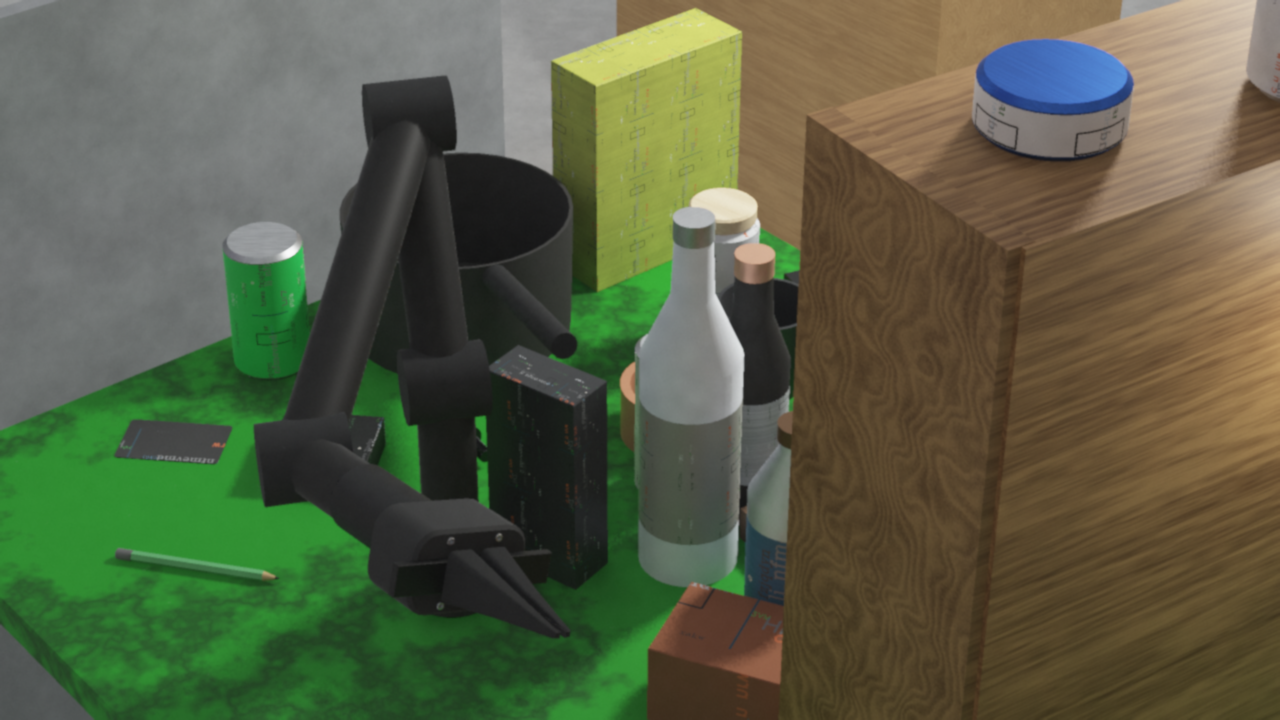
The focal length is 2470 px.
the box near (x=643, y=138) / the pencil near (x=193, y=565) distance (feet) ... 1.9
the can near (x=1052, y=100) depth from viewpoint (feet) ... 4.3
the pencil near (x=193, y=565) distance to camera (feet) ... 6.2
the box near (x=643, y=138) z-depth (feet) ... 7.1
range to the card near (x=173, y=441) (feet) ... 6.6
